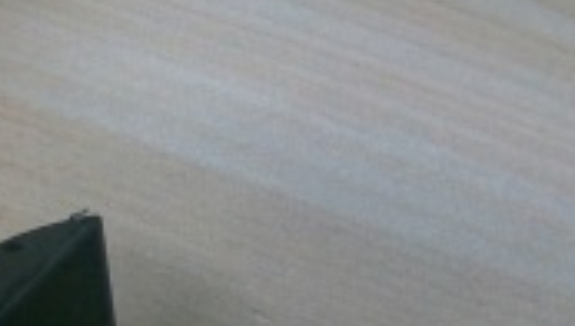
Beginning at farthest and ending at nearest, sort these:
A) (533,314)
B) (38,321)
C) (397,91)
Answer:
1. (397,91)
2. (533,314)
3. (38,321)

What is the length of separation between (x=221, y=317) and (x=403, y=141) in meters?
0.04

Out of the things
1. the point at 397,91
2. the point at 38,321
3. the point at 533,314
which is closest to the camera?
the point at 38,321

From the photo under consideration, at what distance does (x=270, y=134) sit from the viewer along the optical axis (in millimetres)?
117

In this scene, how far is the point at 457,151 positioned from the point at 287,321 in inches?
1.45

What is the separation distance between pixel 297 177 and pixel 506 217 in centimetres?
3.2

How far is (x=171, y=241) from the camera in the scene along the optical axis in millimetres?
110

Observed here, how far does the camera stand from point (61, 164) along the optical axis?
119 mm

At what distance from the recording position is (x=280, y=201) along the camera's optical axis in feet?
0.36

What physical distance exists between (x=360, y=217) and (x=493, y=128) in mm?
26

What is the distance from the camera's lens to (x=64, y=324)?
0.250ft

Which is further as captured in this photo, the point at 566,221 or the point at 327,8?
the point at 327,8

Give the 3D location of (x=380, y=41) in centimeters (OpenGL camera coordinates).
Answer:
(1.6, 2.1, -12.3)

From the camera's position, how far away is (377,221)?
0.11 m

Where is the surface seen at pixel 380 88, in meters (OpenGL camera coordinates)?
(0.016, 0.012, -0.119)

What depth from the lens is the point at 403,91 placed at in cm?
11.8

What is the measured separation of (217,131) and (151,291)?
2.8cm

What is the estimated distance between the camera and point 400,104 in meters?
0.12

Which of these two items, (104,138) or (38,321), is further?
(104,138)

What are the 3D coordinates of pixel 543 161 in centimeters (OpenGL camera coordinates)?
(4.0, 0.0, -10.8)

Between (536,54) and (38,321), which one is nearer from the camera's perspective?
(38,321)

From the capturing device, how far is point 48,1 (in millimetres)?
137

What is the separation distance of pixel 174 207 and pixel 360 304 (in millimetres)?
32
